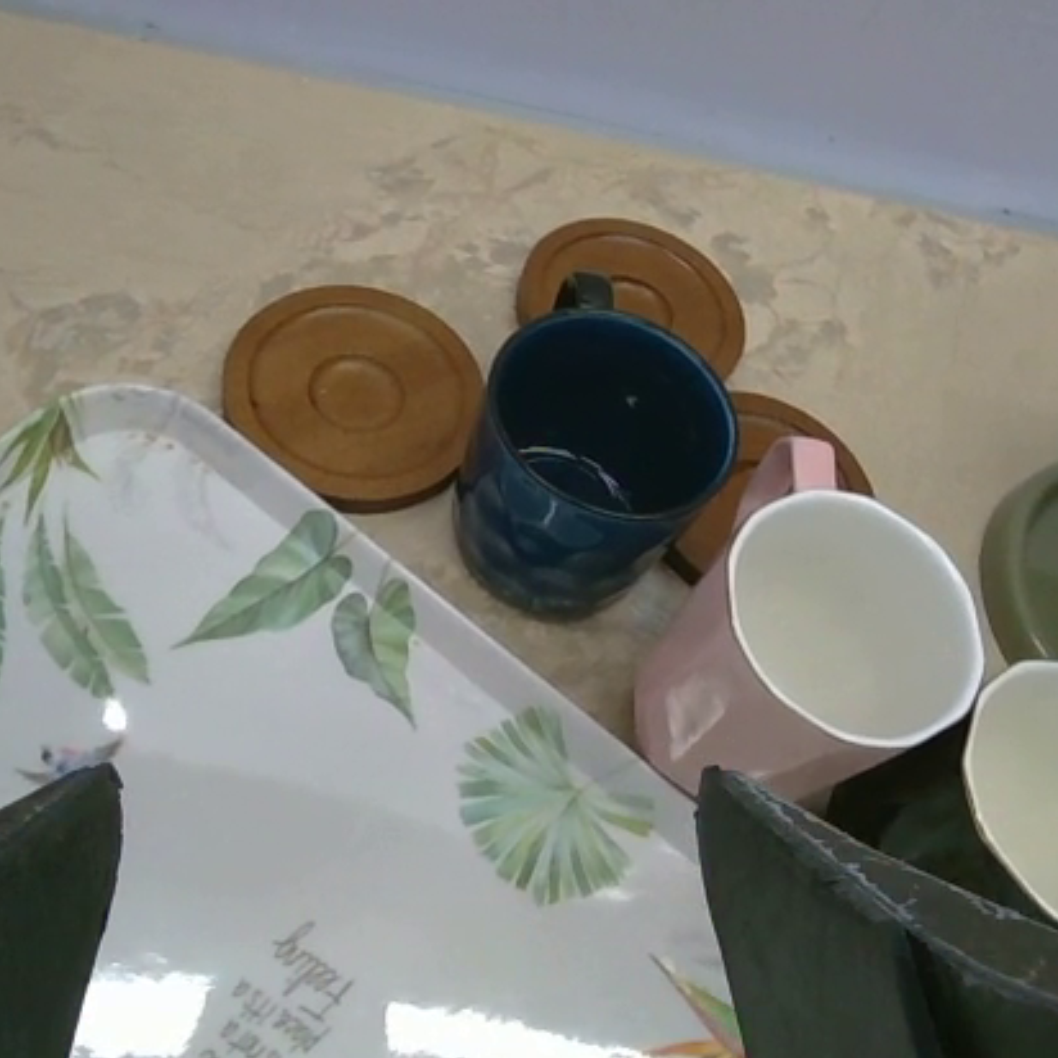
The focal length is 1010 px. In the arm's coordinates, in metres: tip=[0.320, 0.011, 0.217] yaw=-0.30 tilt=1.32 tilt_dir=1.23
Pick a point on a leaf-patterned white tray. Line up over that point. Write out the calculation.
Leaf-patterned white tray: at (407, 989)
Where the gripper would land: (319, 975)
Offset right in the picture ≈ 0.028 m
Offset up in the picture ≈ -0.004 m
Picture right, in the arm's axes = (cos(yaw), sin(yaw)) = (cos(-0.30), sin(-0.30)) = (0.955, -0.296)
Picture up, in the arm's axes = (-sin(yaw), cos(yaw)) = (0.296, 0.955)
Move = offset right × picture right + offset up × picture up = 0.028 × (0.955, -0.296) + (-0.004) × (0.296, 0.955) = (0.026, -0.012) m
New position = tip + move = (0.320, 0.011) + (0.026, -0.012) = (0.346, -0.001) m
Distance to move = √(0.026² + (-0.012)²) = 0.029 m
Lined up before the move (within 0.02 m)? 0.029 ≥ 0.02, so no
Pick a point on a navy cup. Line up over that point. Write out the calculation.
Navy cup: at (602, 448)
Where the gripper would land: (319, 975)
Offset right in the picture ≈ 0.098 m
Offset up in the picture ≈ 0.200 m
Picture right, in the arm's axes = (cos(yaw), sin(yaw)) = (cos(-0.30), sin(-0.30)) = (0.955, -0.296)
Picture up, in the arm's axes = (-sin(yaw), cos(yaw)) = (0.296, 0.955)
Move = offset right × picture right + offset up × picture up = 0.098 × (0.955, -0.296) + 0.200 × (0.296, 0.955) = (0.153, 0.162) m
New position = tip + move = (0.320, 0.011) + (0.153, 0.162) = (0.473, 0.173) m
Distance to move = √(0.153² + 0.162²) = 0.223 m
Lined up before the move (within 0.02 m)? 0.223 ≥ 0.02, so no
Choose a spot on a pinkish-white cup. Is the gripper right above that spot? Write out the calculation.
Pinkish-white cup: at (823, 648)
Where the gripper would land: (319, 975)
Offset right in the picture ≈ 0.156 m
Offset up in the picture ≈ 0.098 m
Picture right, in the arm's axes = (cos(yaw), sin(yaw)) = (cos(-0.30), sin(-0.30)) = (0.955, -0.296)
Picture up, in the arm's axes = (-sin(yaw), cos(yaw)) = (0.296, 0.955)
Move = offset right × picture right + offset up × picture up = 0.156 × (0.955, -0.296) + 0.098 × (0.296, 0.955) = (0.178, 0.047) m
New position = tip + move = (0.320, 0.011) + (0.178, 0.047) = (0.498, 0.058) m
Distance to move = √(0.178² + 0.047²) = 0.184 m
Lined up (within 0.02 m)? 0.184 ≥ 0.02, so no
